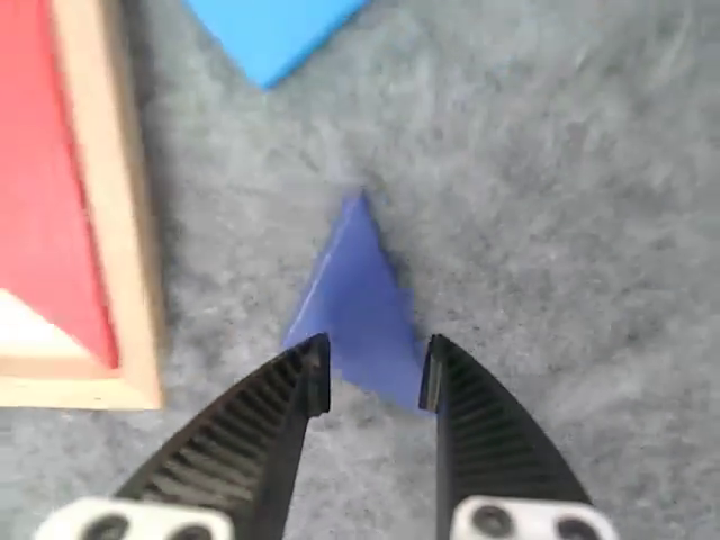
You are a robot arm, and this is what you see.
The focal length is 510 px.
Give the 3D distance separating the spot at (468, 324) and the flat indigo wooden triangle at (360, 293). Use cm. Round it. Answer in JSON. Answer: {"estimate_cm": 3}
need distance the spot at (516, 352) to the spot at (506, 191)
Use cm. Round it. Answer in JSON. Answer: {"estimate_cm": 4}
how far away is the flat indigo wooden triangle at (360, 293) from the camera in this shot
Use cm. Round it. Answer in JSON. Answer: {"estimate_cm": 13}
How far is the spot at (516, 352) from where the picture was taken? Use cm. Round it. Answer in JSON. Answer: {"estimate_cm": 14}
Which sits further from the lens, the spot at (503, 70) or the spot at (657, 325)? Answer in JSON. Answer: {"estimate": "spot at (657, 325)"}
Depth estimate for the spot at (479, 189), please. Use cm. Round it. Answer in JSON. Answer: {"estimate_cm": 12}
